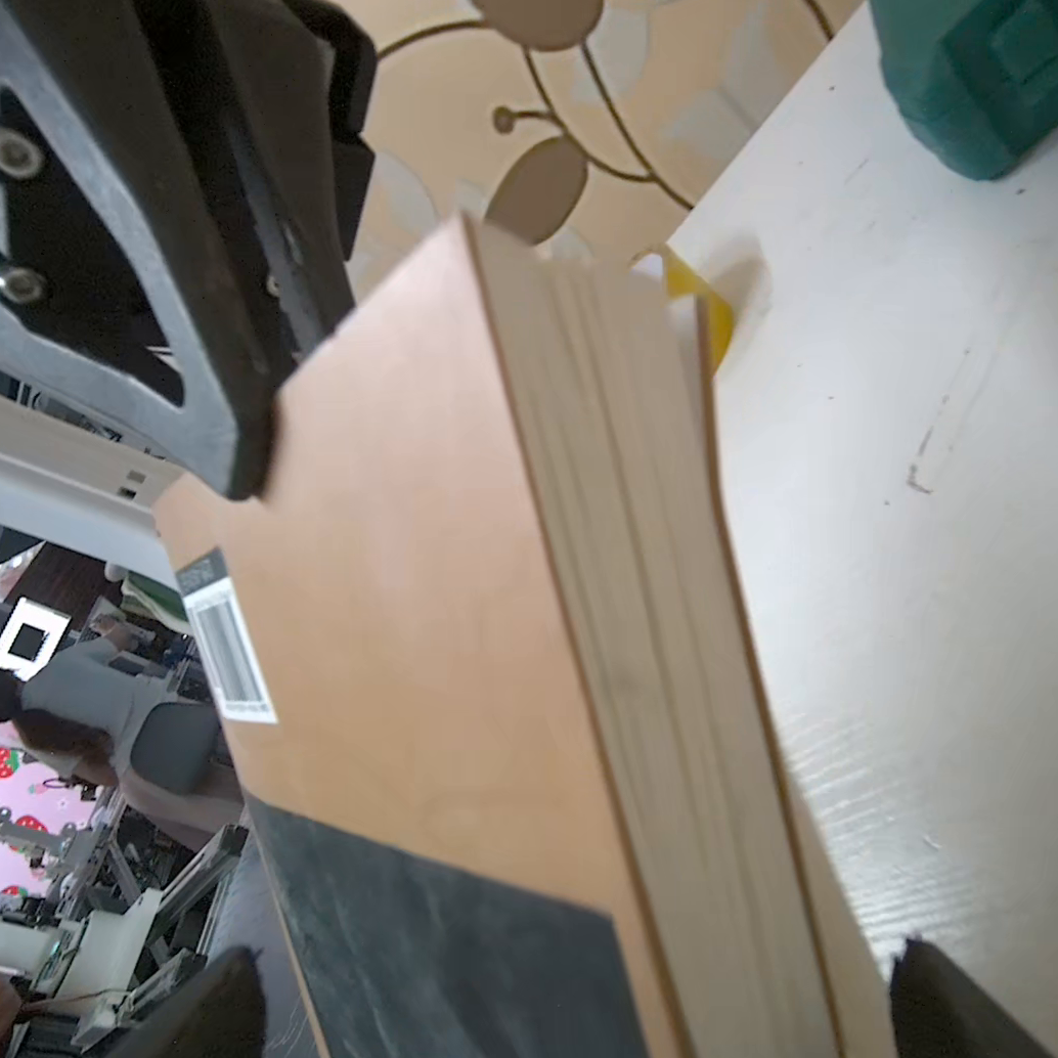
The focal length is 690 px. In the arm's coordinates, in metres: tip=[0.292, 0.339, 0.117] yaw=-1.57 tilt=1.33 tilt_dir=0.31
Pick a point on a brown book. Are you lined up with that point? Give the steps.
Brown book: at (467, 608)
Going straight down, the gripper lands at: (566, 990)
Gap right in the image ≈ 0.026 m, after correcting for the viewing angle (in raw pixels, the point is left of the landing spot)
Gap up in the image ≈ 0.028 m
Image right, in the arm's axes = (cos(yaw), sin(yaw)) = (cos(-1.57), sin(-1.57)) = (0.001, -1.000)
Image up, in the arm's axes = (-sin(yaw), cos(yaw)) = (1.000, 0.001)
Move = gap right × image right + gap up × image up = 0.026 × (0.001, -1.000) + 0.028 × (1.000, 0.001) = (0.028, -0.026) m
Target = tip + move = (0.292, 0.339) + (0.028, -0.026) = (0.320, 0.313) m
Length of the move = √(0.028² + (-0.026)²) = 0.038 m
Lined up (within 0.02 m)? 0.038 ≥ 0.02, so no
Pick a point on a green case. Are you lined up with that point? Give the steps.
Green case: at (992, 67)
Going straight down, the gripper lands at: (566, 990)
Gap right in the image ≈ 0.122 m
Gap up in the image ≈ 0.257 m
Image right, in the arm's axes = (cos(yaw), sin(yaw)) = (cos(-1.57), sin(-1.57)) = (0.001, -1.000)
Image up, in the arm's axes = (-sin(yaw), cos(yaw)) = (1.000, 0.001)
Move = gap right × image right + gap up × image up = 0.122 × (0.001, -1.000) + 0.257 × (1.000, 0.001) = (0.257, -0.122) m
Target = tip + move = (0.292, 0.339) + (0.257, -0.122) = (0.549, 0.217) m
Length of the move = √(0.257² + (-0.122)²) = 0.284 m
Lined up (within 0.02 m)? 0.284 ≥ 0.02, so no
